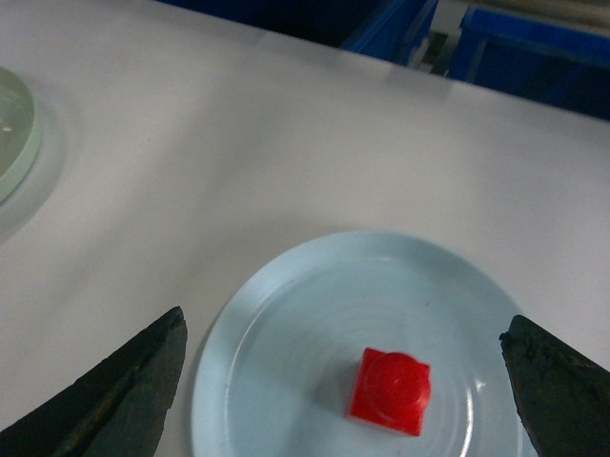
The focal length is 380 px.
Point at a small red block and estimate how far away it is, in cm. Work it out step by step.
Location: (390, 390)
Opposite edges: (356, 380), (429, 400)
Apparent size = √((429 − 356)² + (400 − 380)²) = 76 px
Actual size ≈ 3.1 cm
Depth = focal length × actual size ÷ apparent size = 380 × 3.1 ÷ 76 = 15.5 cm
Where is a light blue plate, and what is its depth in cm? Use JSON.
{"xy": [315, 325], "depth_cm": 21.7}
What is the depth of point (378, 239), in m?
0.230
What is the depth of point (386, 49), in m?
0.631
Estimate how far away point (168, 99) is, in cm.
32.0
